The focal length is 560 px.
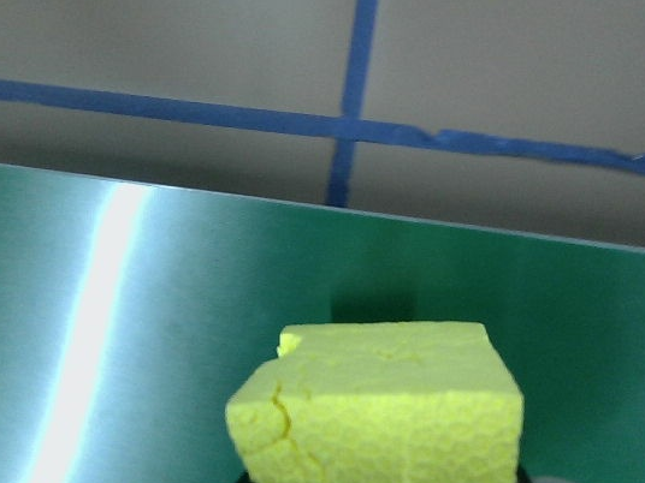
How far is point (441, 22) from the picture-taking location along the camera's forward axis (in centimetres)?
24.7

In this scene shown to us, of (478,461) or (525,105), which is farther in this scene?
(525,105)

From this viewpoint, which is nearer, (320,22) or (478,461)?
(478,461)

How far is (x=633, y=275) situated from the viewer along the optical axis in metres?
0.18

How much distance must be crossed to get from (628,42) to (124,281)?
22.9 centimetres

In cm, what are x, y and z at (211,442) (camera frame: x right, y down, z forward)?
(-3.8, 7.0, 19.3)

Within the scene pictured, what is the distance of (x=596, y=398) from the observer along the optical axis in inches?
7.06

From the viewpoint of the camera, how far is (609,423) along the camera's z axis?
0.18 m

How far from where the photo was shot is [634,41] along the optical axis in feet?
0.78

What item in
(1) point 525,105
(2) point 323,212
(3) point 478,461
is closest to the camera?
(3) point 478,461

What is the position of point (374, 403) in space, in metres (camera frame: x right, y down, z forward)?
(0.011, 0.035, 0.118)

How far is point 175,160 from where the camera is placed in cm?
26.2

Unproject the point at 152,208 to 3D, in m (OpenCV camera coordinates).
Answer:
(-0.058, -0.011, 0.192)

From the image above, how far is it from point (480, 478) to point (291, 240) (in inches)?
3.80

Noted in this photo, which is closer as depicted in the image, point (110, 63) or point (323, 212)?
point (323, 212)

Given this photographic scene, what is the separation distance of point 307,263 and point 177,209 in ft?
0.16

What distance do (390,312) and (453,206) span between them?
0.08m

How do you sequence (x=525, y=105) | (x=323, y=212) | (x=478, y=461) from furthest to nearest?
(x=525, y=105) → (x=323, y=212) → (x=478, y=461)

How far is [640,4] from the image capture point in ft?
0.78

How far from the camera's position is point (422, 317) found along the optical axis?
7.23 inches

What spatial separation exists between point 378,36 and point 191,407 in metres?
0.17

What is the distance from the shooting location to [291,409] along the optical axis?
0.394ft

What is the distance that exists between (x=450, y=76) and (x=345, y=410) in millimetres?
177
